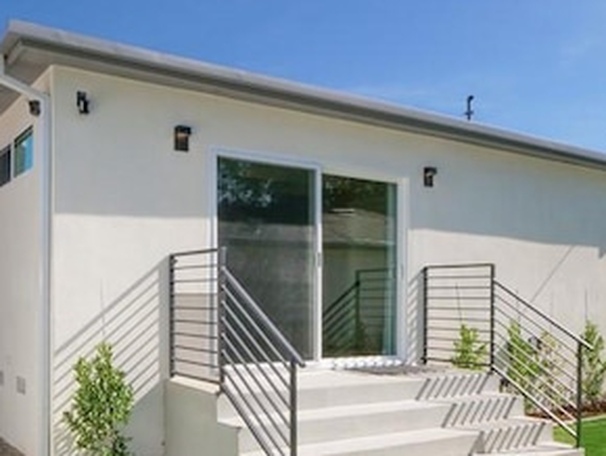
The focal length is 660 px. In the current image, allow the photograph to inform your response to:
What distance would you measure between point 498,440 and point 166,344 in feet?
10.3

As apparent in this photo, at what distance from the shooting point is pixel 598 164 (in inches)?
379

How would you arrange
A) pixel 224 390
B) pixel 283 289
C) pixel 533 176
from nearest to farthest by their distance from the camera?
pixel 224 390
pixel 283 289
pixel 533 176

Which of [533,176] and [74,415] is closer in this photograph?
[74,415]

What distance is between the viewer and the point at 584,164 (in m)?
9.59

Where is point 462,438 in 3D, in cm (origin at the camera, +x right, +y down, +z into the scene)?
(138, 182, 557)

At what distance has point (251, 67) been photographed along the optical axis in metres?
6.37

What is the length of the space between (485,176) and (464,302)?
1.65m

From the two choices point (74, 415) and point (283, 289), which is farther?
point (283, 289)

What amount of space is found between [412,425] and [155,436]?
2293 millimetres

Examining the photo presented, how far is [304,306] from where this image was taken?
268 inches

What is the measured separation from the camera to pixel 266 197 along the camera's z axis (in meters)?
6.70

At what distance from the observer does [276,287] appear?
6.61 m

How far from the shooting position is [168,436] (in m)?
5.71

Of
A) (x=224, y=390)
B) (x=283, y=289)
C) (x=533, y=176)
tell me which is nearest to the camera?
(x=224, y=390)

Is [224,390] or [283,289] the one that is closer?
[224,390]

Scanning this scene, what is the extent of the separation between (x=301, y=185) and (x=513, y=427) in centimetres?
313

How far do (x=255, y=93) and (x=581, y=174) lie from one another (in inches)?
224

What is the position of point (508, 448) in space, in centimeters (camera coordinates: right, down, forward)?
(187, 202, 589)

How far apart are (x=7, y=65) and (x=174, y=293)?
234 centimetres

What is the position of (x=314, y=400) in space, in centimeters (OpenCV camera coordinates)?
(9, 147, 548)

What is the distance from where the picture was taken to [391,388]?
233 inches

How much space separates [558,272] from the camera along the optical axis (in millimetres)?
9436
